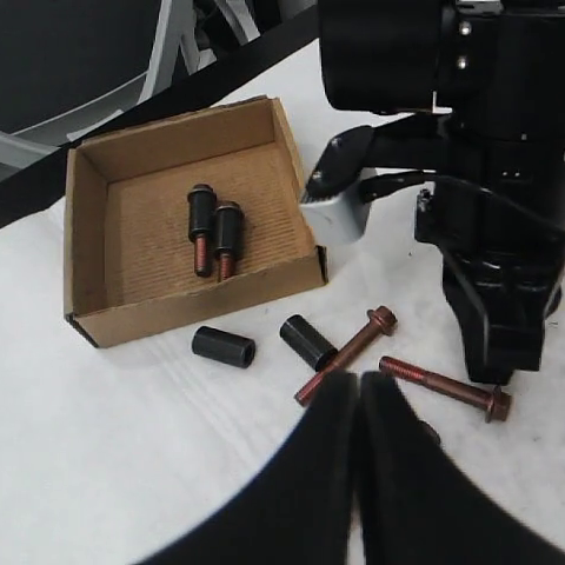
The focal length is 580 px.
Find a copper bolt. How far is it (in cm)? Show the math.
Position in the image: (383, 320)
Edge pixels: (299, 402), (389, 312)
Size in pixels = sqrt((389 - 299)^2 + (402 - 312)^2) = 127 px
Physical size ≈ 7.3 cm
Depth = focal length * physical size / size in pixels = 580 * 7.3 / 127 = 33.3 cm
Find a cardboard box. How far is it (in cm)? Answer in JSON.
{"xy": [132, 283], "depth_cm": 38.7}
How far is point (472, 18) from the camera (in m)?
0.215
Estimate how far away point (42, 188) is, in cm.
46.1
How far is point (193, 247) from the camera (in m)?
0.402
